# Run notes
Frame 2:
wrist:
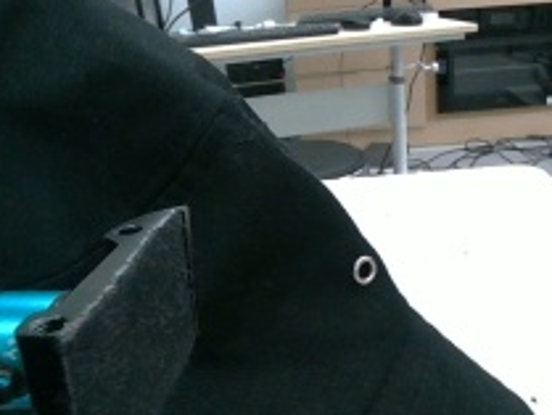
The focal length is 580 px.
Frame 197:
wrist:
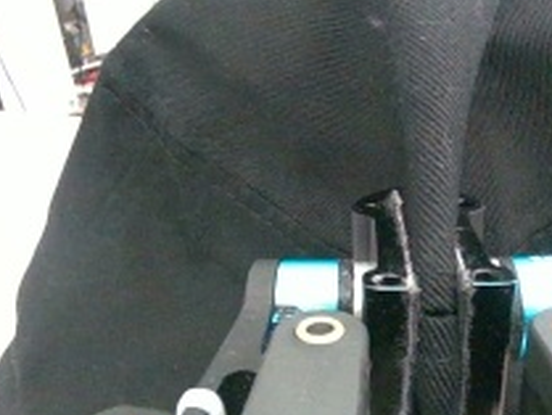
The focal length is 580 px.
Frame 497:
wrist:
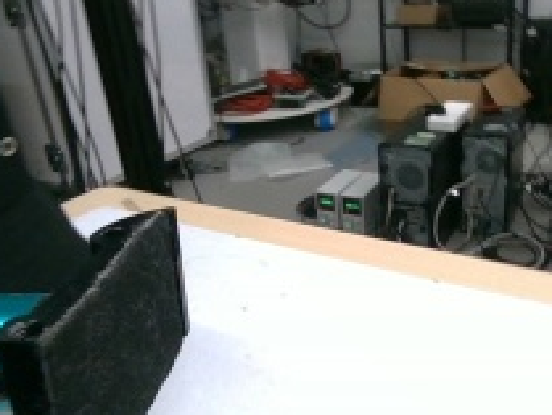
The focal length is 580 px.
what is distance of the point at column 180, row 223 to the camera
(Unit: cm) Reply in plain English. Somewhere near 60.4 centimetres.
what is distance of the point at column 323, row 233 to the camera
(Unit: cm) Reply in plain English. Maybe 57.6 centimetres.
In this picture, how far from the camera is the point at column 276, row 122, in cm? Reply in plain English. That's 330.6 centimetres.
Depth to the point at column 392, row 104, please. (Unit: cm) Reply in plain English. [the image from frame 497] Estimated at 274.4 centimetres.
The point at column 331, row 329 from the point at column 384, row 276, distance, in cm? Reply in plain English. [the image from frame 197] Looks like 1.5 centimetres.
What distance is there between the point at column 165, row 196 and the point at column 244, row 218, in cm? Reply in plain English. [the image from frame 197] My estimate is 2.5 centimetres.
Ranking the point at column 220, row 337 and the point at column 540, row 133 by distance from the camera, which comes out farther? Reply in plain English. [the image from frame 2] The farther one is the point at column 540, row 133.
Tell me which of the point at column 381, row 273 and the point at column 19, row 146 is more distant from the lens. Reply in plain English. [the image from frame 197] The point at column 19, row 146 is farther.
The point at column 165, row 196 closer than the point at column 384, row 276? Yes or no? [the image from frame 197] No
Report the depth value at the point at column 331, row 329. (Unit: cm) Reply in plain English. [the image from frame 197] 7.4 centimetres, roughly.
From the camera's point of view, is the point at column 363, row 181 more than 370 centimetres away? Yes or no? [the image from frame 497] No
